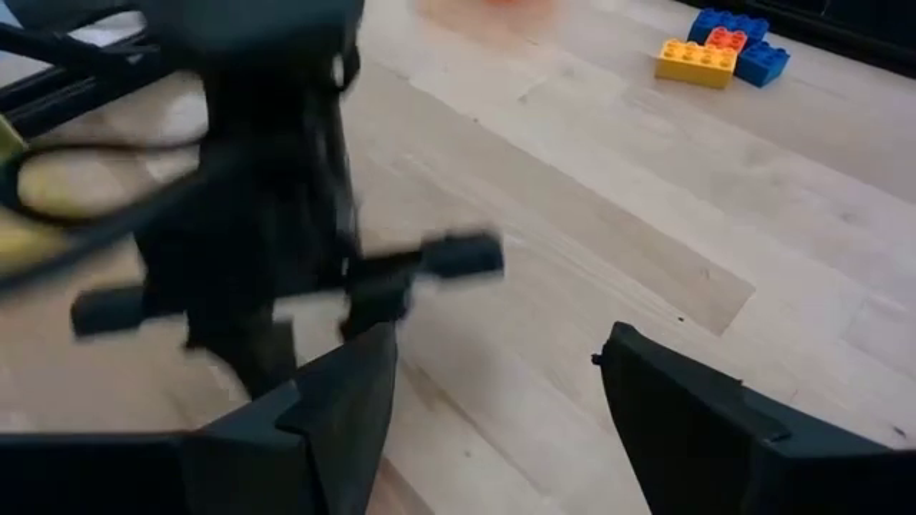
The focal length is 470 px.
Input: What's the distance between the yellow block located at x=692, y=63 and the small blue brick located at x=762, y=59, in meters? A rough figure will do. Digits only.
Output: 0.06
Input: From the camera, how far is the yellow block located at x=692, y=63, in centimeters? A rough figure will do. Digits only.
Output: 41
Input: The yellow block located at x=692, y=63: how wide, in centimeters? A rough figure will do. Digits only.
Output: 4
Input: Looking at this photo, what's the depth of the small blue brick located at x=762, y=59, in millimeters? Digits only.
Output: 407
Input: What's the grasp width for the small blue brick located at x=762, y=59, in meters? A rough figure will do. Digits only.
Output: 0.04
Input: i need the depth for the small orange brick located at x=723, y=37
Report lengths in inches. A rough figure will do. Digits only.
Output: 17
